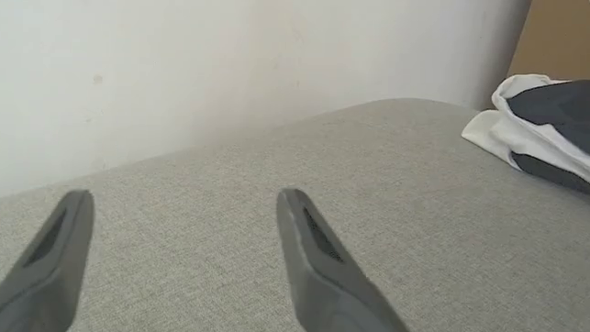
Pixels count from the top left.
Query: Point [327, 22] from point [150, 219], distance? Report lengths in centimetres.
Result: approximately 46.7 centimetres
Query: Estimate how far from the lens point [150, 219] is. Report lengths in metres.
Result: approximately 0.295 metres
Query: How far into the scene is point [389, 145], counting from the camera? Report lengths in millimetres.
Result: approximately 455 millimetres
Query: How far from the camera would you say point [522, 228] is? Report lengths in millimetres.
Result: approximately 339 millimetres
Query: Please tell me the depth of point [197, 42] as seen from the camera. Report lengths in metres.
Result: approximately 0.528 metres
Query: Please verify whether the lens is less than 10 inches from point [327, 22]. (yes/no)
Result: no
